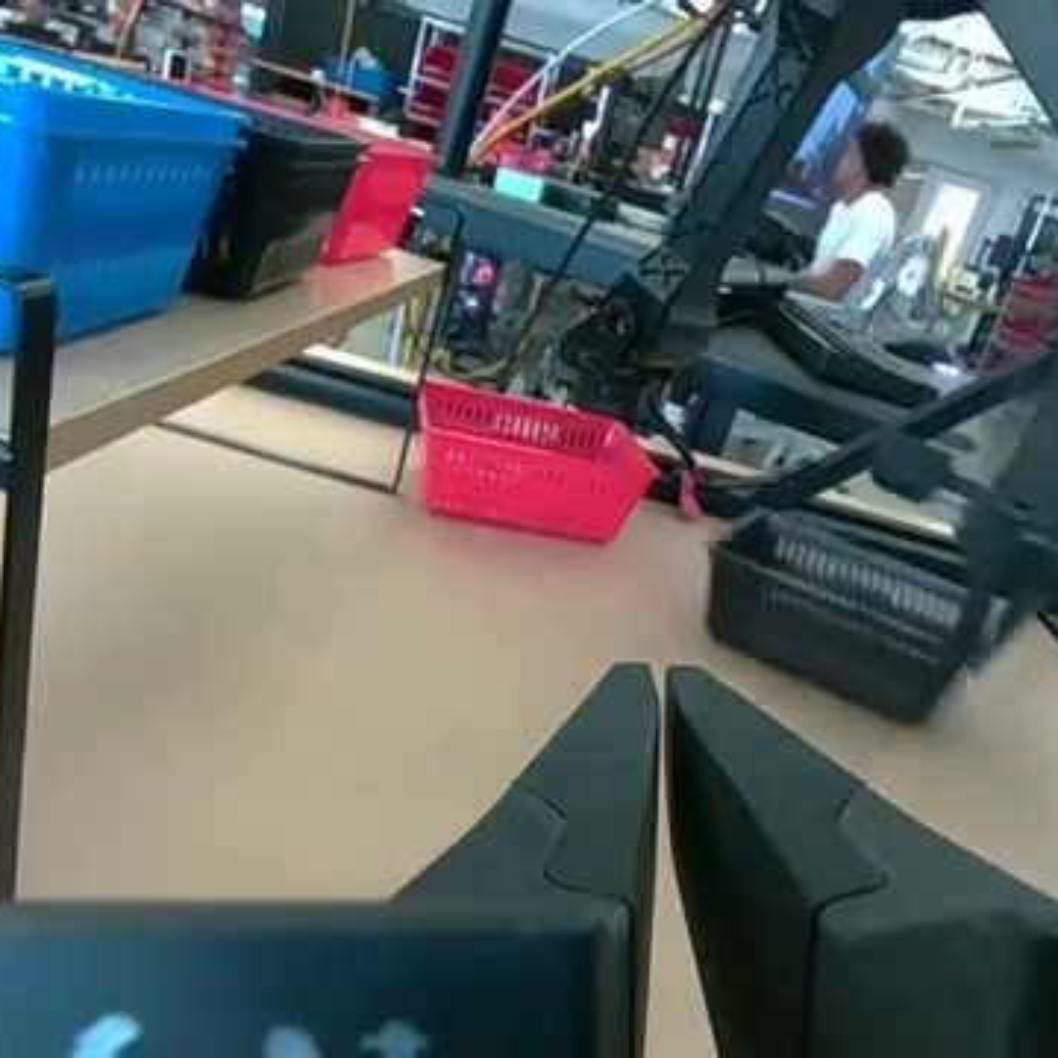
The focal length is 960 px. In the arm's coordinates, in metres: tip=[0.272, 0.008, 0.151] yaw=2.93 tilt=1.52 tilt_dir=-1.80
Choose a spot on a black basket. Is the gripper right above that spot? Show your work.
Black basket: pixel (295, 163)
Going straight down, the gripper lands: below the picture
Error right in the picture ≈ -0.123 m
Error up in the picture ≈ 0.289 m
Picture right, in the arm's axes = (cos(yaw), sin(yaw)) = (cos(2.93), sin(2.93)) = (-0.978, 0.210)
Picture up, in the arm's axes = (-sin(yaw), cos(yaw)) = (-0.210, -0.978)
Move = error right × picture right + error up × picture up = -0.123 × (-0.978, 0.210) + 0.289 × (-0.210, -0.978) = (0.060, -0.308) m
Target = tip + move = (0.272, 0.008) + (0.060, -0.308) = (0.332, -0.300) m
Distance to move = √(0.060² + (-0.308)²) = 0.314 m
Lined up (within 0.02 m)? 0.314 ≥ 0.02, so no
